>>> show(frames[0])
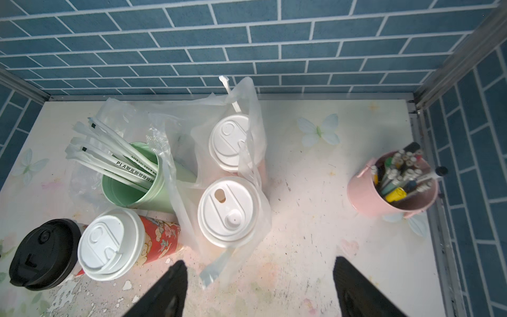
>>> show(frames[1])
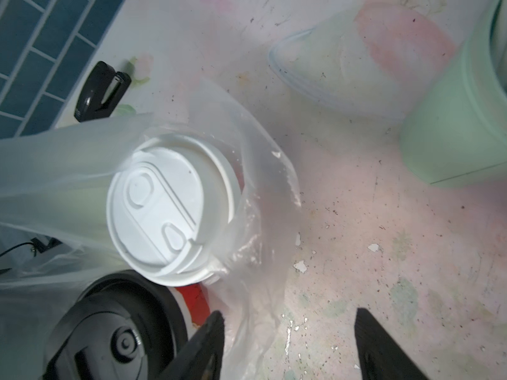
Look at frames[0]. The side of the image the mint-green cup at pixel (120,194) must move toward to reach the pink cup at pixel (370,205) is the right.
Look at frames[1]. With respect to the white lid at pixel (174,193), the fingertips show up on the right side of the frame.
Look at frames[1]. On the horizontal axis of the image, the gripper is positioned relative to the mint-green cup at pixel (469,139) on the left.
